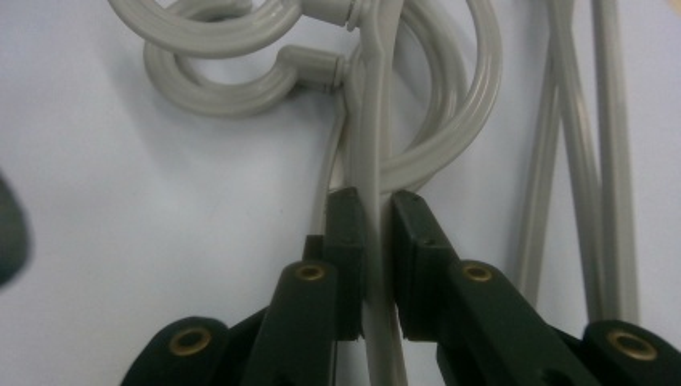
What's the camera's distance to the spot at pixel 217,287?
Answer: Close to 12.5 centimetres.
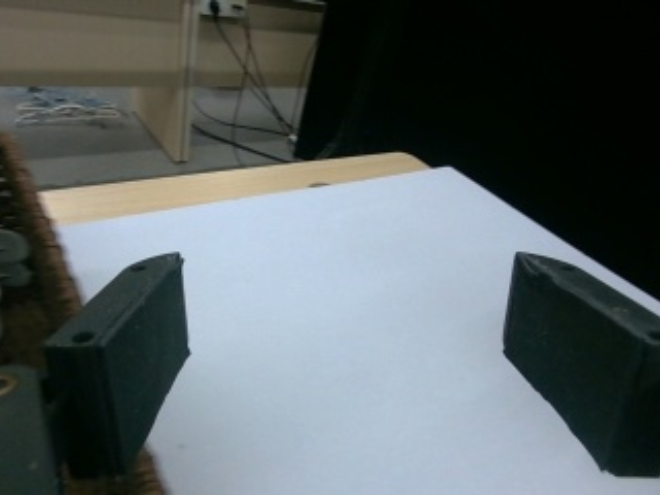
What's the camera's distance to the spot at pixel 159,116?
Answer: Close to 180.9 centimetres.
